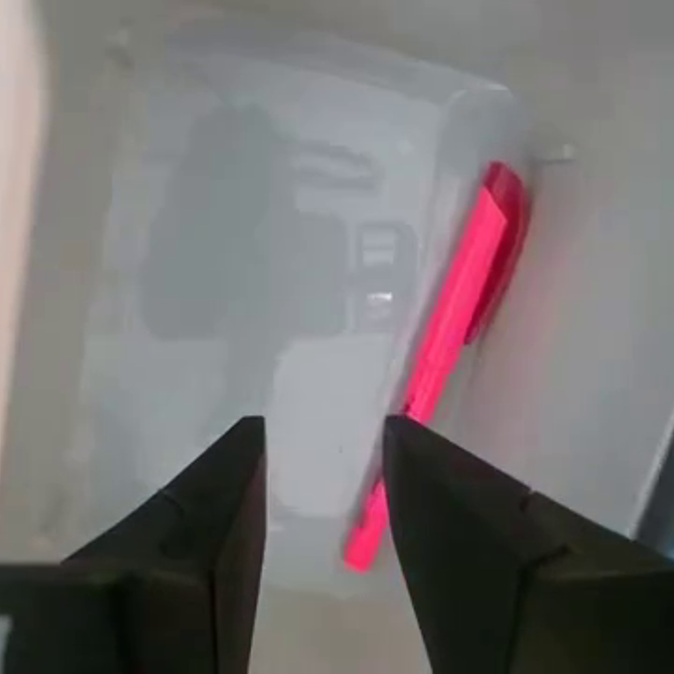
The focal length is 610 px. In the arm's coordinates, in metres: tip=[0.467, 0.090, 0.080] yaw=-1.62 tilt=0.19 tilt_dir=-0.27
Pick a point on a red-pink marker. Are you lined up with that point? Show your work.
Red-pink marker: pixel (448, 337)
Going straight down, the gripper lands at: (296, 360)
Gap right in the picture ≈ 0.047 m
Gap up in the picture ≈ 0.007 m
Picture right, in the arm's axes = (cos(yaw), sin(yaw)) = (cos(-1.62), sin(-1.62)) = (-0.049, -0.999)
Picture up, in the arm's axes = (-sin(yaw), cos(yaw)) = (0.999, -0.049)
Move = gap right × picture right + gap up × picture up = 0.047 × (-0.049, -0.999) + 0.007 × (0.999, -0.049) = (0.005, -0.047) m
Target = tip + move = (0.467, 0.090) + (0.005, -0.047) = (0.472, 0.043) m
Length of the move = √(0.005² + (-0.047)²) = 0.047 m
Lined up (within 0.02 m)? 0.047 ≥ 0.02, so no
